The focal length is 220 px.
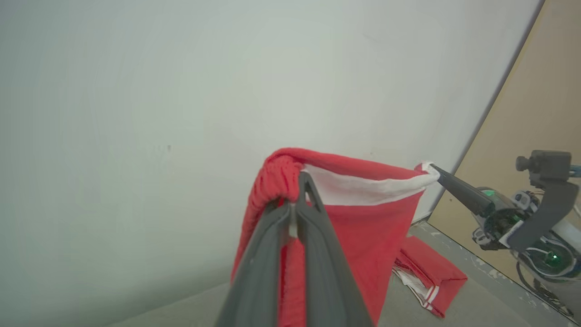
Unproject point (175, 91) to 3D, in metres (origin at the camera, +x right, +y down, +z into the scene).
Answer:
(-0.179, -0.128, 0.332)

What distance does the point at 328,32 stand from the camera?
42.3cm

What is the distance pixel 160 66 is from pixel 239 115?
140mm

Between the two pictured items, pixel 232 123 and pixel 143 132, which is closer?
pixel 143 132

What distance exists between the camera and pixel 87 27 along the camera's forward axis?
9.65 inches

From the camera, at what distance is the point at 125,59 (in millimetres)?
283

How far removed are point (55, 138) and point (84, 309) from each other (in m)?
0.334

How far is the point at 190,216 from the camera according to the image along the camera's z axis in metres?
0.442

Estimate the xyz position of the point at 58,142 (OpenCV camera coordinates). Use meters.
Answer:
(-0.317, -0.042, 0.278)

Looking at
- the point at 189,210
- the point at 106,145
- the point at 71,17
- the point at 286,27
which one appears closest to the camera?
the point at 71,17

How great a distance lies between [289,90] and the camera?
1.430ft

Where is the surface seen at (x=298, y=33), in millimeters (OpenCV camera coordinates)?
(14, -256, 394)

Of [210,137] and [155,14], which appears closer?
[155,14]

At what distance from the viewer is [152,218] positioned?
405 millimetres

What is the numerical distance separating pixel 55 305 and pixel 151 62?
453mm

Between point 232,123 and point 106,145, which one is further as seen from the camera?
point 232,123

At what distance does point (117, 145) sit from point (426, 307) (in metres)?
0.686

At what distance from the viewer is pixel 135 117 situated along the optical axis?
31.9cm

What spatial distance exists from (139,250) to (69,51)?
1.135 ft

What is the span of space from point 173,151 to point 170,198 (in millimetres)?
96

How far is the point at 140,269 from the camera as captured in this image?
42.9 centimetres

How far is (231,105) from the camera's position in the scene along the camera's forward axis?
386 millimetres

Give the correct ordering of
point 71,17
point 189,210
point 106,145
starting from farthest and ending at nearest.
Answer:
point 189,210
point 106,145
point 71,17
